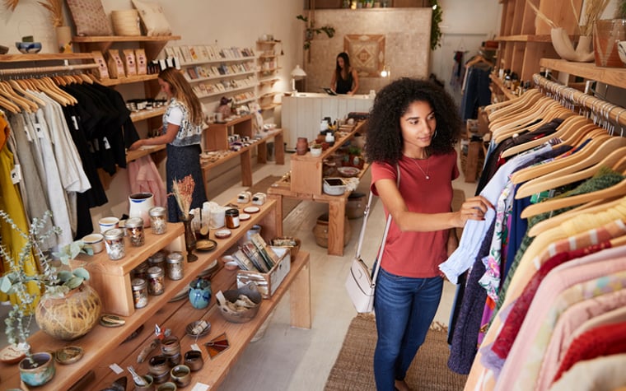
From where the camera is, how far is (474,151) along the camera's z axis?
6.50 m

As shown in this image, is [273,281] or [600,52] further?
[273,281]

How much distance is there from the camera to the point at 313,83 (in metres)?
11.0

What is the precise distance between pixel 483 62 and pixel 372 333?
8278 millimetres

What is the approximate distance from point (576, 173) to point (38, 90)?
355cm

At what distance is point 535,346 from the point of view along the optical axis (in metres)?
0.79

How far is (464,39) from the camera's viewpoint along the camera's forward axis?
11.4m

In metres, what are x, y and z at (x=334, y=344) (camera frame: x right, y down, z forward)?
(0.15, 1.02, 3.01)

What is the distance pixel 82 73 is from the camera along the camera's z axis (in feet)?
12.6

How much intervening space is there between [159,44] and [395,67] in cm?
698

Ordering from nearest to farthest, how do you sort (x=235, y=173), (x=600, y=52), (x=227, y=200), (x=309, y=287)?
(x=600, y=52), (x=309, y=287), (x=227, y=200), (x=235, y=173)

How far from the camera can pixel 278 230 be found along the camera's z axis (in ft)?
14.6

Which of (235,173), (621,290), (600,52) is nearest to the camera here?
(621,290)

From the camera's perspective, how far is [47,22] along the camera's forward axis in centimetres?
374

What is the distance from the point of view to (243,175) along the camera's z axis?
6699mm

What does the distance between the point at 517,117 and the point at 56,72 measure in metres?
3.65

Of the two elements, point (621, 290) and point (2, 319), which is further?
point (2, 319)

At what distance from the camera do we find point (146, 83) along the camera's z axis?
495 centimetres

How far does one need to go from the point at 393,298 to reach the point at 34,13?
12.1ft

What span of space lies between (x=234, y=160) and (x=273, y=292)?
5099 millimetres

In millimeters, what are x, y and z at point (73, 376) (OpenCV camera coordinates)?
(-799, 605, 1467)

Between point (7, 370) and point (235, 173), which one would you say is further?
point (235, 173)

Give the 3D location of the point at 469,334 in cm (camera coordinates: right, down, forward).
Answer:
(59, 52, 165)
